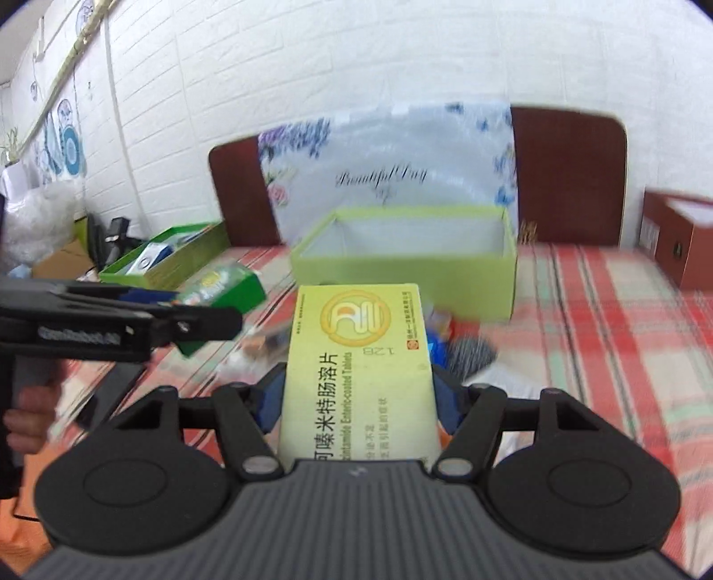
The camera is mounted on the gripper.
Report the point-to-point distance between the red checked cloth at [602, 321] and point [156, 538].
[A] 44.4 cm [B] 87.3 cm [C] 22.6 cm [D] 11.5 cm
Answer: A
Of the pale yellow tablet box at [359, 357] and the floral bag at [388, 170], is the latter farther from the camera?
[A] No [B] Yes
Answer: B
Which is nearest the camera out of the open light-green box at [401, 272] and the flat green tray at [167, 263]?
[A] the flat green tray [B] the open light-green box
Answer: B
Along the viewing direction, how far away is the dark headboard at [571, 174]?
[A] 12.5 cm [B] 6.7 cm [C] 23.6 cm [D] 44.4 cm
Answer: D
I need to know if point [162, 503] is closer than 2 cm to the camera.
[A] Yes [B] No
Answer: B
